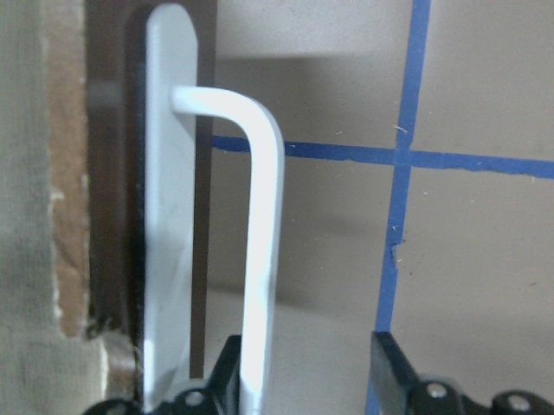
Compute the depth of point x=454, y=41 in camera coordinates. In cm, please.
22.4 centimetres.
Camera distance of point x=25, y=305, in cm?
17.6 centimetres.
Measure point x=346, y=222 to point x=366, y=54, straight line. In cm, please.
10.3 centimetres.
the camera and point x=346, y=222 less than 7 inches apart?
No.
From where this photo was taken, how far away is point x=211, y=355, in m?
0.304 metres.
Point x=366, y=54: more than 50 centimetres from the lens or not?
No.
